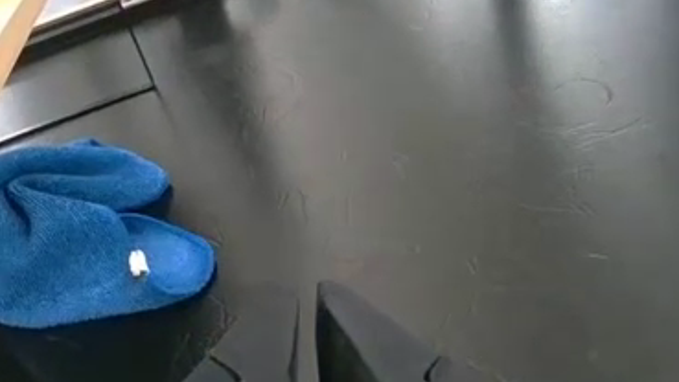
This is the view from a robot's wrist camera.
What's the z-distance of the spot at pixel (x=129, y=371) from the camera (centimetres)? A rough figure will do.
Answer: 26
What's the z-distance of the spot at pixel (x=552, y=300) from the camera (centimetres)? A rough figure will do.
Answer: 24
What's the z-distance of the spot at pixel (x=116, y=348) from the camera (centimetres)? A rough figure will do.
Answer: 27
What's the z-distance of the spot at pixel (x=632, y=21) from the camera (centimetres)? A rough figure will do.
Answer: 40
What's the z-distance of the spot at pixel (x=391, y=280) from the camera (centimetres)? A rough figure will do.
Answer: 27
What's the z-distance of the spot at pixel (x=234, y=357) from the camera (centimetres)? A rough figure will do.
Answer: 7
